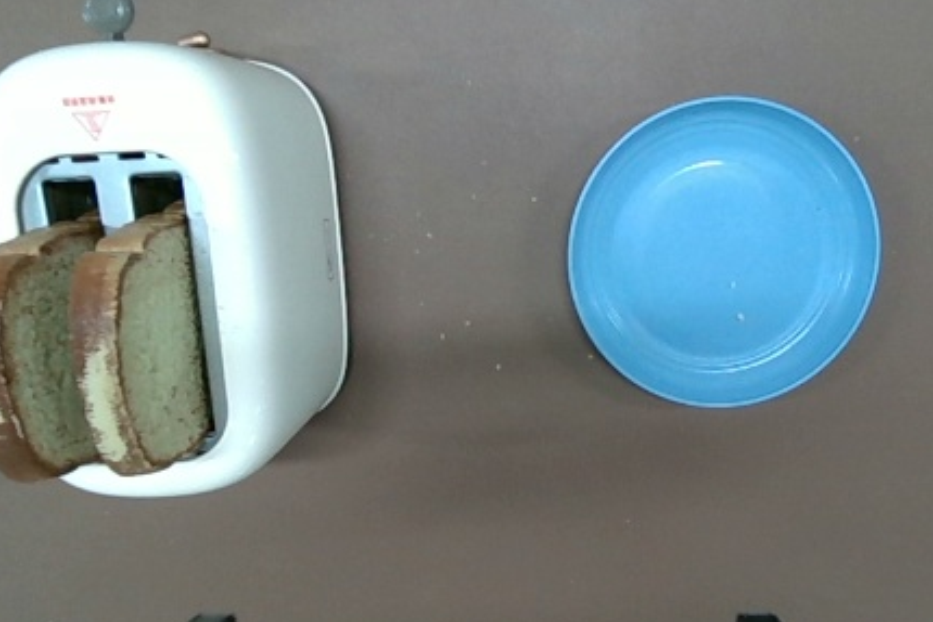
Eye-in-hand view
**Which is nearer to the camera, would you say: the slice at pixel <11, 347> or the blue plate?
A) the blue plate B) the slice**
B

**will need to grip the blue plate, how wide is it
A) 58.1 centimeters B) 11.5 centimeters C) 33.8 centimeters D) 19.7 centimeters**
D

